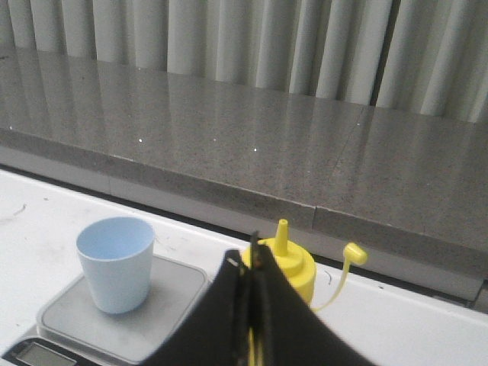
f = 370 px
Operator: Would the right arm have the shorter reach to the cup, if arms stood at the photo's left and right edges?
Robot: no
Operator: If the scale near <73, 333> were slid straight up to the top edge of the photo, would it still be in the right half?
Robot: no
Operator: If the cup were knocked straight sideways toward the closer of the photo's left and right edges, which edge would it head for, left or right?
Robot: left
Operator: If the picture stays fixed, which way must the frame move to put the scale near <73, 333> in the centre, left or right?
Robot: left
